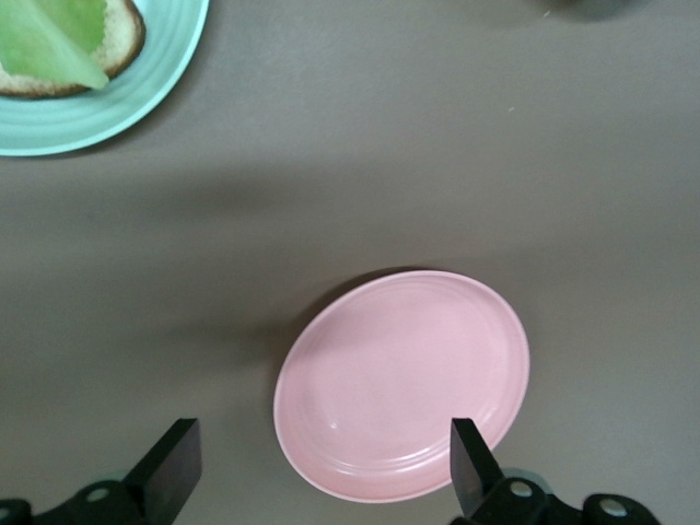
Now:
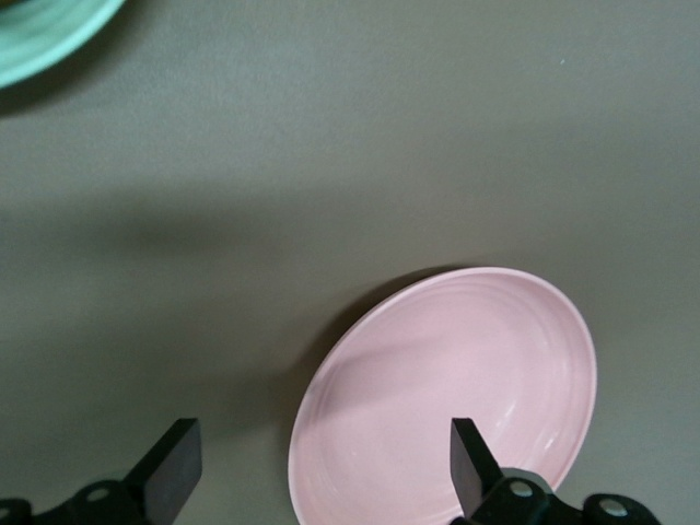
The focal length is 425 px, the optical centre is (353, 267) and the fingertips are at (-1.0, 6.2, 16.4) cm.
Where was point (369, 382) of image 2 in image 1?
[344, 346]
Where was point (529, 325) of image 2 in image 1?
[480, 323]
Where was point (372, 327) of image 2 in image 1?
[352, 303]
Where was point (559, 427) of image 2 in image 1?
[497, 404]
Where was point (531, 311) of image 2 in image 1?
[482, 312]
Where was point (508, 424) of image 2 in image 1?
[457, 396]
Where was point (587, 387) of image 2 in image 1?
[521, 377]
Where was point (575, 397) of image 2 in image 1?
[511, 384]
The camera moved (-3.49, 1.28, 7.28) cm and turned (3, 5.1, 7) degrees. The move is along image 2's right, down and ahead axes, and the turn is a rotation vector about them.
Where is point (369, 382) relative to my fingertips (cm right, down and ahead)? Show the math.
Same point in image 1: (344, 346)
Lens distortion: small
Corrected for the turn = (344, 346) rotated by (-3, -5.1, -7) degrees = (317, 373)
Shift in x = 317 − 369 = -52 px
Pixels from centre = 317 − 353 = -36 px
Depth = (focal length × move right − pixels from centre × move ahead) ÷ shift = (425 × (-3.49) − (-36) × 7.28) ÷ (-52) = (-1483.25 − (-262.08)) ÷ (-52) = -1221.17 ÷ (-52) = 23.5 cm
Right of the camera = (x − centre x) × depth ÷ focal length = (369 − 353) × 23.5 ÷ 425 = 0.9 cm
Down from the camera = (y − centre y) × depth ÷ focal length = (382 − 267) × 23.5 ÷ 425 = 6.4 cm
From the fingertips = (right, down, depth) − fingertips = (0.9, 6.4, 23.5) − (-1.0, 6.2, 16.4) = (1.9, 0.2, 7.1) cm
Between the fingers? no
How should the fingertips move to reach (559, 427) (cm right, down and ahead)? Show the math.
Same point in image 1: (497, 404)
Lens distortion: small
Corrected for the turn = (497, 404) rotated by (-3, -5.1, -7) degrees = (475, 409)
Shift in x = 475 − 559 = -84 px
Pixels from centre = 475 − 353 = 122 px
Depth = (focal length × move right − pixels from centre × move ahead) ÷ shift = (425 × (-3.49) − 122 × 7.28) ÷ (-84) = (-1483.25 − 888.16) ÷ (-84) = -2371.41 ÷ (-84) = 28.2 cm
Right of the camera ≈ 13.8 cm
Down from the camera ≈ 10.7 cm
From the fingertips = (right, down, depth) − fingertips = (13.8, 10.7, 28.2) − (-1.0, 6.2, 16.4) = (14.8, 4.5, 11.8) cm
Between the fingers? no
